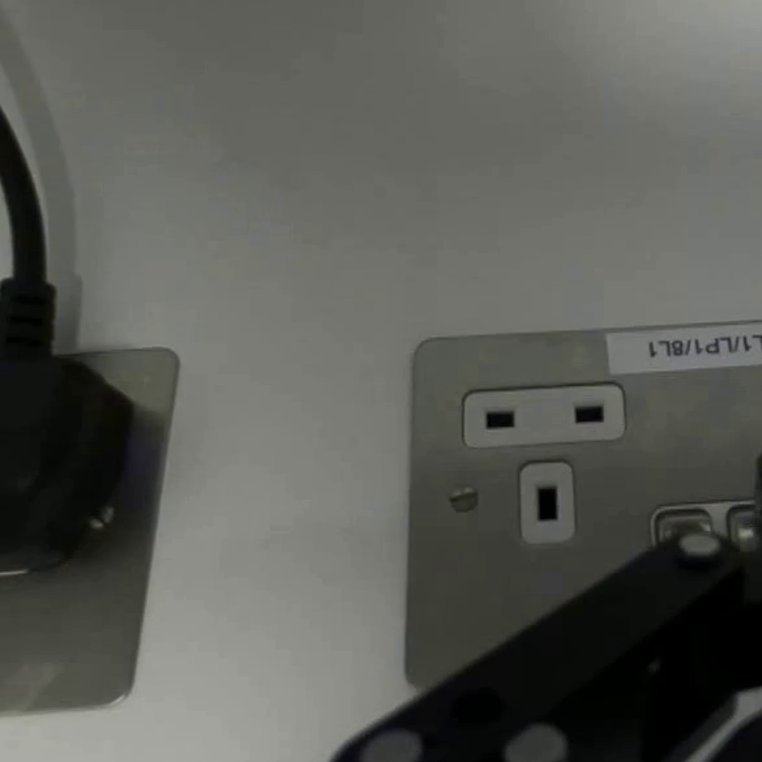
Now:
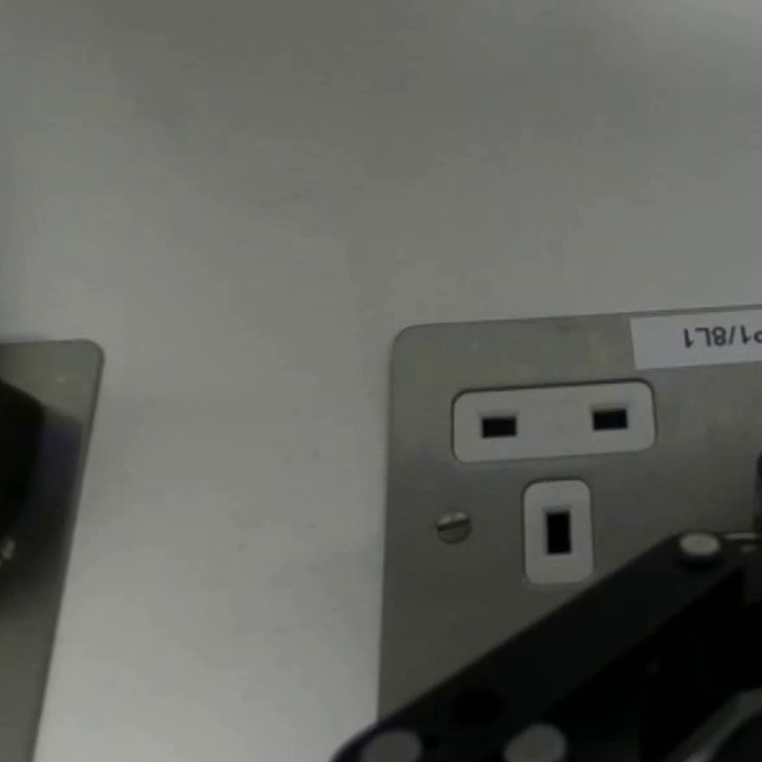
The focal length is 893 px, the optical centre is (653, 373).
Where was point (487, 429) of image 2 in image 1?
[490, 422]
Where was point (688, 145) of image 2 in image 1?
[655, 190]
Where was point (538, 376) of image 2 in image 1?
[532, 379]
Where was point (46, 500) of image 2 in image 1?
[137, 476]
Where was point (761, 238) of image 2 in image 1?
[713, 268]
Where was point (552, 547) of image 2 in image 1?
[542, 515]
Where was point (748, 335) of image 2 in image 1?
[701, 348]
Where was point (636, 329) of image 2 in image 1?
[610, 342]
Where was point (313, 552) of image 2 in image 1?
[352, 518]
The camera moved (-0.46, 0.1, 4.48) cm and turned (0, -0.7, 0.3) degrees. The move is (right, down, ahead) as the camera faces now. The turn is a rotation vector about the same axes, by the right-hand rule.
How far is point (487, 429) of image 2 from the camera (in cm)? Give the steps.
Same point in image 1: (490, 422)
Lens distortion: small
With the camera's turn undone = (490, 422) rotated by (0, 0.7, -0.3) degrees = (502, 423)
Parallax in x = 502 − 487 = 15 px
Pixels from centre = 502 − 653 = -151 px
Depth = (focal length × move right − pixels from centre × move ahead) / parallax = (893 × (-0.46) − (-151) × 4.48) / 15 = (-410.78 − (-676.48)) / 15 = 265.7 / 15 = 17.7 cm
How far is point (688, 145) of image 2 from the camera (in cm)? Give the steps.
Same point in image 1: (655, 190)
Lens distortion: small
With the camera's turn undone = (655, 190) rotated by (0, 0.7, -0.3) degrees = (665, 190)
Parallax in y = 190 − 145 = 45 px
Pixels from centre = 190 − 373 = -183 px
Depth = (focal length × move down − pixels from centre × move ahead) / parallax = (893 × 0.1 − (-183) × 4.48) / 45 = (89.3 − (-819.84)) / 45 = 909.14 / 45 = 20.2 cm
